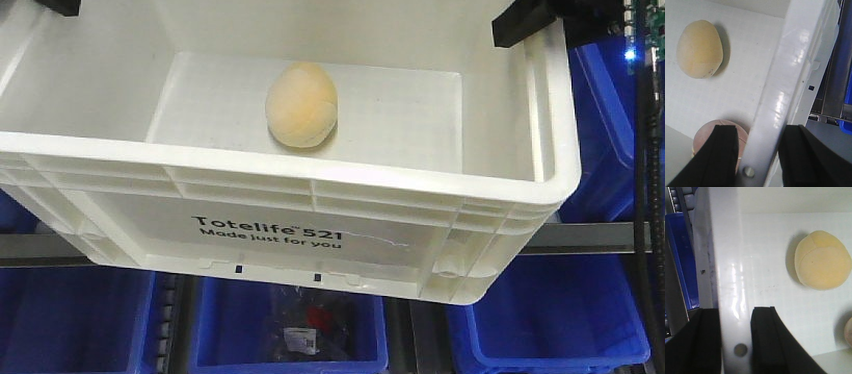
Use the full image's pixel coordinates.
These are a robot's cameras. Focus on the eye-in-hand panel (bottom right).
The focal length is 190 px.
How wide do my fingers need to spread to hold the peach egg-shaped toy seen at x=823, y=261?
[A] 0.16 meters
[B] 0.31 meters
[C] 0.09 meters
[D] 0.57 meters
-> C
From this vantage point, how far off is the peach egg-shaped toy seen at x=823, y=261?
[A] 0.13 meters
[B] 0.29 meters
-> B
